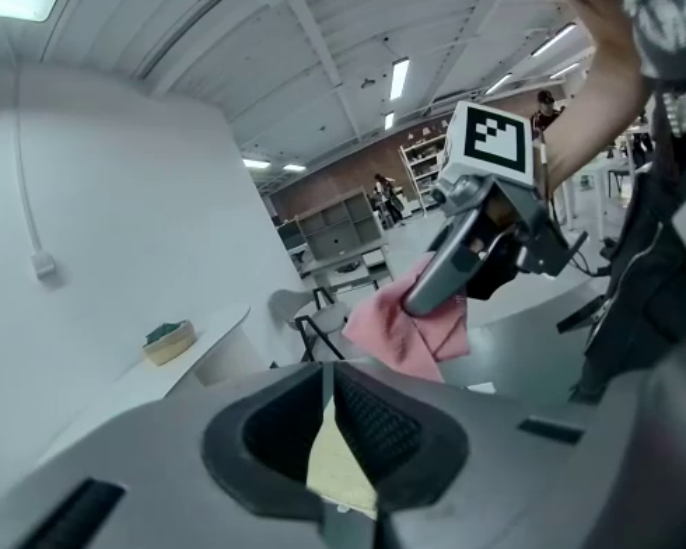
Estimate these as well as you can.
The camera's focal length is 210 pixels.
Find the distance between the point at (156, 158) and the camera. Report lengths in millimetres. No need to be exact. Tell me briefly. About 985 millimeters from the camera.
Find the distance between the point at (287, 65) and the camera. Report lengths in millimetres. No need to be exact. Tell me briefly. About 1619 millimeters from the camera.
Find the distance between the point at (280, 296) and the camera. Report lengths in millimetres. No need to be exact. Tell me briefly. About 1855 millimeters from the camera.
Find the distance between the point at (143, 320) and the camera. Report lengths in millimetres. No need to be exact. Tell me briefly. About 787 millimeters from the camera.
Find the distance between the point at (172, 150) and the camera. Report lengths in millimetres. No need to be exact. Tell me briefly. About 1125 millimeters from the camera.
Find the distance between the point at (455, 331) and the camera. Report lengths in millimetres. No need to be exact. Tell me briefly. About 184 millimeters from the camera.
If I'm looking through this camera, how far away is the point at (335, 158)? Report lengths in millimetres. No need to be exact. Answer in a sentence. Its depth is about 4872 millimeters.
